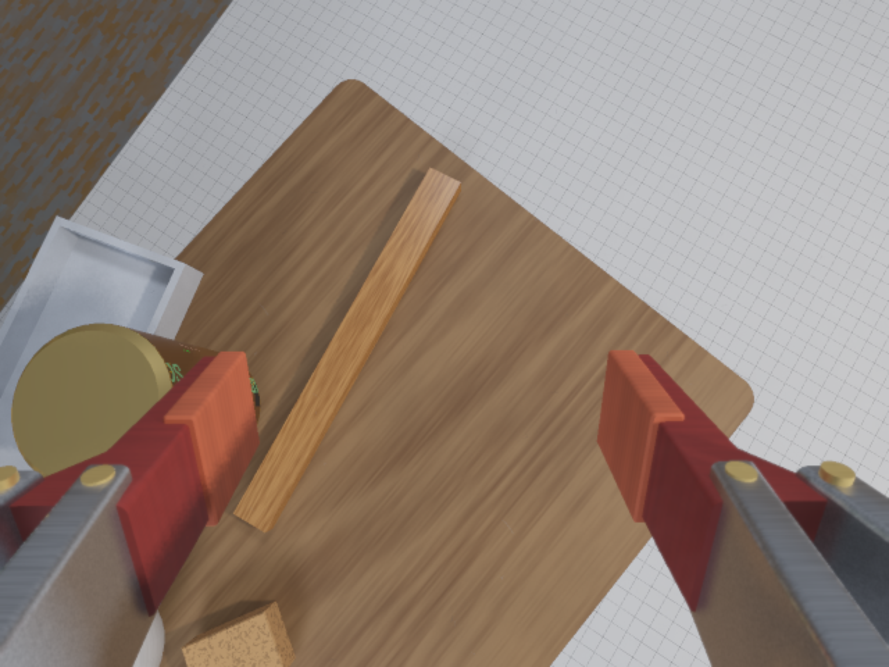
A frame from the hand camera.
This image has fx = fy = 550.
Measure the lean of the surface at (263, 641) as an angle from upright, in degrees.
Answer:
around 90 deg
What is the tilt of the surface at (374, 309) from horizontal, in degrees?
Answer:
around 0 deg
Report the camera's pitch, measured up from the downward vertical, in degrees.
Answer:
around 9 deg
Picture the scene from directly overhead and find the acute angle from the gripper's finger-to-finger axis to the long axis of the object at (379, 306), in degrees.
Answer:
around 61 deg
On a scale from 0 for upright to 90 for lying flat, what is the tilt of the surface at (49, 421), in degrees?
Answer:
around 90 deg
